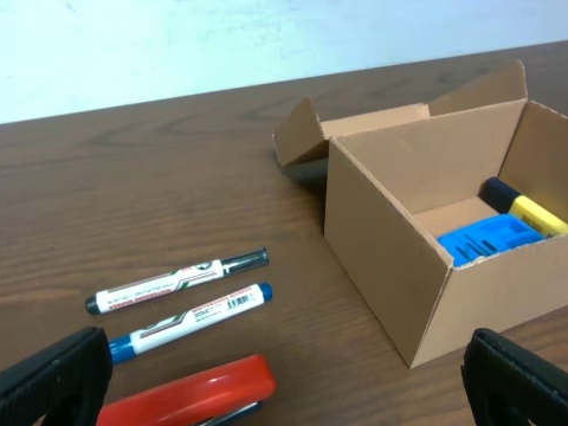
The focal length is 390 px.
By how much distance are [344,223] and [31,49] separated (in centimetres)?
46.7

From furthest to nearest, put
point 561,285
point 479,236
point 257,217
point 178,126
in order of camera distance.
point 178,126 > point 257,217 > point 479,236 > point 561,285

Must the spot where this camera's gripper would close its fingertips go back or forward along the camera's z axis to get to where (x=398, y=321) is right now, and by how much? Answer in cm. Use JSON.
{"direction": "forward", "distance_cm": 14.8}

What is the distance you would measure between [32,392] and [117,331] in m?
0.222

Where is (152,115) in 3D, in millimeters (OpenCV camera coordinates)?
(-184, -136, 535)

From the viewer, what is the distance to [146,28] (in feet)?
1.676

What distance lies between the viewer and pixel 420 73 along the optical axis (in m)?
0.641

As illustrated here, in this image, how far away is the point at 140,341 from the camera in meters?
0.252

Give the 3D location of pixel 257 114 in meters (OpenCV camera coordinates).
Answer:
(-0.037, -0.136, 0.531)

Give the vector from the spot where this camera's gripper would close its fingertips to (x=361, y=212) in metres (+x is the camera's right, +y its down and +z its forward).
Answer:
(0.052, -0.034, 0.161)

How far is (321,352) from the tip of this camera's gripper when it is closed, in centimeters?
17.6

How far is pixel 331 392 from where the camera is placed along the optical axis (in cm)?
23.7

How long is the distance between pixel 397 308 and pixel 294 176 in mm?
210

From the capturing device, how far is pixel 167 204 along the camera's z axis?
383 millimetres

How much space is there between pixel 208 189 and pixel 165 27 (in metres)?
0.269

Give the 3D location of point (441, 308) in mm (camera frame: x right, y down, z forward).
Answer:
(85, 51, 206)

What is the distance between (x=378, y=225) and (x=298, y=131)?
0.127 metres

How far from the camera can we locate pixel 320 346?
0.262 metres

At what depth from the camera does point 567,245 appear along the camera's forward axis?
0.209m

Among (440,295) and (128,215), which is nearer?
(440,295)

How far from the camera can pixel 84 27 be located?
487 millimetres

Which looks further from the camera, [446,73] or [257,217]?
[446,73]

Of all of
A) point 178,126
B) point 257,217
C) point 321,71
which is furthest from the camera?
point 321,71

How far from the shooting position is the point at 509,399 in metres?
0.077

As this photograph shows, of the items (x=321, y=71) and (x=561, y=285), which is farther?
(x=321, y=71)

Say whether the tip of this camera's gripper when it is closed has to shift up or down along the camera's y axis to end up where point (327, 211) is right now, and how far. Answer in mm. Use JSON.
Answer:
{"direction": "up", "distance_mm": 35}

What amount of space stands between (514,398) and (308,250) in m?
0.257
